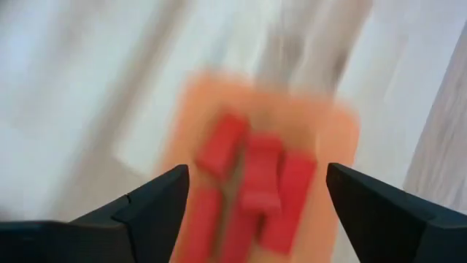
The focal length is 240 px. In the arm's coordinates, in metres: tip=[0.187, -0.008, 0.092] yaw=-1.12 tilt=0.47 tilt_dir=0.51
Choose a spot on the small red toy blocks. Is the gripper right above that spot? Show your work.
Small red toy blocks: at (261, 184)
Where the gripper would land: (251, 169)
Offset right in the picture ~ 0.008 m
Offset up in the picture ~ -0.012 m
Picture right, in the arm's axes = (cos(yaw), sin(yaw)) = (cos(-1.12), sin(-1.12)) = (0.436, -0.900)
Picture up, in the arm's axes = (-sin(yaw), cos(yaw)) = (0.900, 0.436)
Move = offset right * picture right + offset up * picture up = 0.008 * (0.436, -0.900) + (-0.012) * (0.900, 0.436) = (-0.007, -0.012) m
New position = tip + move = (0.187, -0.008) + (-0.007, -0.012) = (0.180, -0.020) m
Length of the move = sqrt((-0.007)**2 + (-0.012)**2) = 0.014 m
Lined up (within 0.02 m)? 0.014 < 0.02, so yes
